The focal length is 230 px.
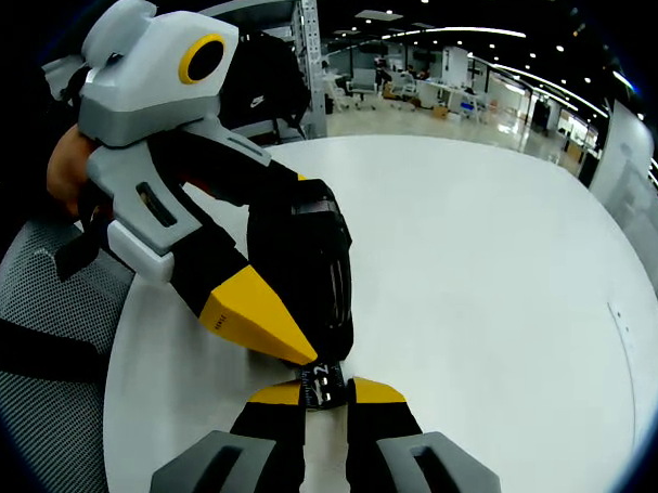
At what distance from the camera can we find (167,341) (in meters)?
0.141

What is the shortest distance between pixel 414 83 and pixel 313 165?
14.810ft

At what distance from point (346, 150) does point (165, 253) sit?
0.344 m

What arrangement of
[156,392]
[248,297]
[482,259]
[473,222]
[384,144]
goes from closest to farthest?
[248,297] → [156,392] → [482,259] → [473,222] → [384,144]

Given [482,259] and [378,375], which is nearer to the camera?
[378,375]

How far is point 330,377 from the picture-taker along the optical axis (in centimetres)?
10.7

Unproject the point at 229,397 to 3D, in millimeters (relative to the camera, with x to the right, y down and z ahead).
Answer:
(-65, 96, 115)

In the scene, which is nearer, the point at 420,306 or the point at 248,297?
the point at 248,297

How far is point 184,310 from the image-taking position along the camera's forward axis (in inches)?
6.39

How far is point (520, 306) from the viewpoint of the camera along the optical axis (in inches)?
5.66

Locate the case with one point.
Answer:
(309, 261)

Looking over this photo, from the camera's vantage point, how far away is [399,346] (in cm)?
13.5

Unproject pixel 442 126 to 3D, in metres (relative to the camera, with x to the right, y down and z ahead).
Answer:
(1.722, -1.885, 2.868)

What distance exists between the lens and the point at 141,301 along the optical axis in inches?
6.65

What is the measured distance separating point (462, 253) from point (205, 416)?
246mm

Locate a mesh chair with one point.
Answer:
[43, 305]

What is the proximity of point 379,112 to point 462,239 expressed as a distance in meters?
3.841

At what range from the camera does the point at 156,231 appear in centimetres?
6.7

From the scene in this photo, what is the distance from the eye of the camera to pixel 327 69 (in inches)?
146.86
